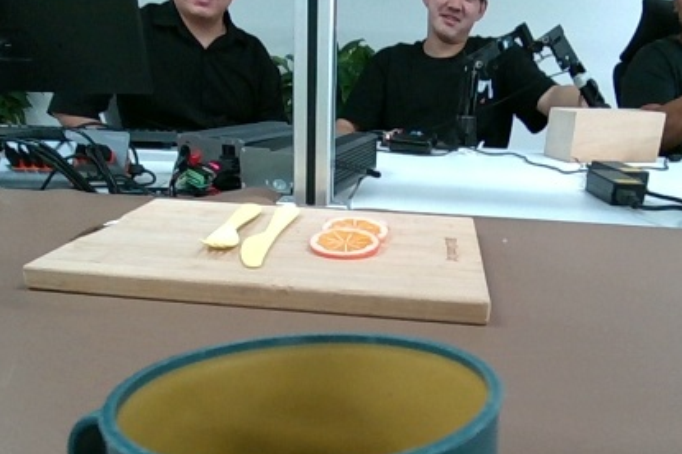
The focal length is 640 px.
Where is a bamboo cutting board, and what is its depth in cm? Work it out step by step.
Location: (424, 275)
Endpoints: (63, 245), (484, 271)
Apparent span = sqrt((484 - 63)^2 + (271 - 245)^2) = 422 px
Physical span: about 32.9 cm
Distance = focal length * physical span / apparent span = 640 * 32.9 / 422 = 49.9 cm
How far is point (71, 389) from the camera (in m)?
0.324
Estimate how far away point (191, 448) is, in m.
0.145
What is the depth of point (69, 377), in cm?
33.5
